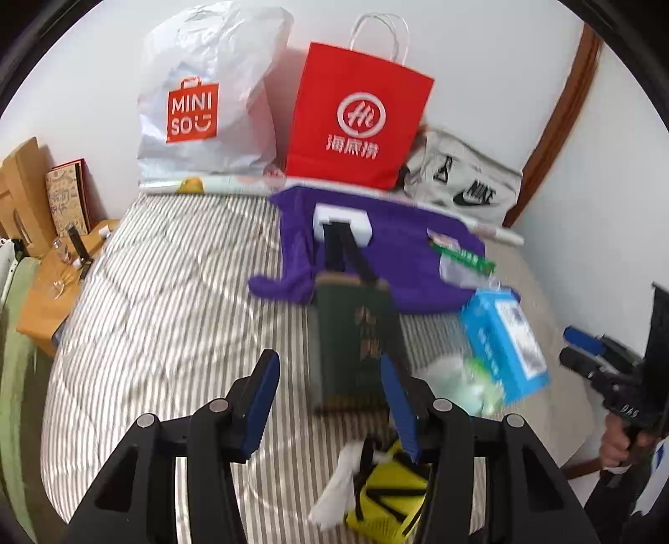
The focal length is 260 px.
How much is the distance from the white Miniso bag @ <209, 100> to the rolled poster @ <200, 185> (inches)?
5.5
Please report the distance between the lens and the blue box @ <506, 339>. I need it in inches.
10.2
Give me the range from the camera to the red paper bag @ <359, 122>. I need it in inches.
15.0
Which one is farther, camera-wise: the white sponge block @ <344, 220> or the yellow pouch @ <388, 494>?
white sponge block
